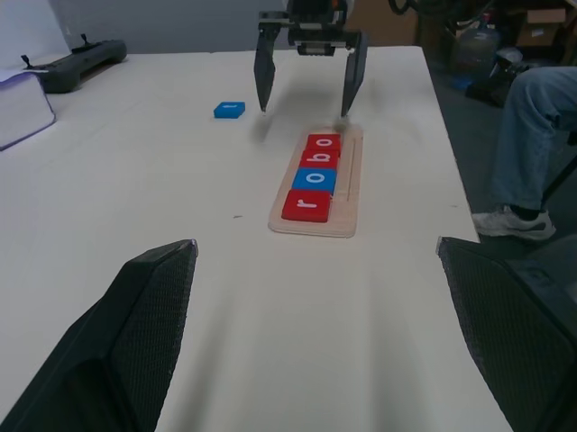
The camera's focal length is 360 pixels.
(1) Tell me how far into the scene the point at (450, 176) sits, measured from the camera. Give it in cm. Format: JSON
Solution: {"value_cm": 29}
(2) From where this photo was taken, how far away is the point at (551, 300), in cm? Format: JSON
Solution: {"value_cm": 6}
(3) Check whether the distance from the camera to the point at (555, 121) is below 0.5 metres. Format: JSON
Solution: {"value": false}
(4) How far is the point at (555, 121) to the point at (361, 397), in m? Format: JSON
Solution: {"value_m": 1.10}
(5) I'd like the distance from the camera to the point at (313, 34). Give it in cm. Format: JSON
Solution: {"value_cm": 34}
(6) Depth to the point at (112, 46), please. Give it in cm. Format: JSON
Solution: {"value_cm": 66}
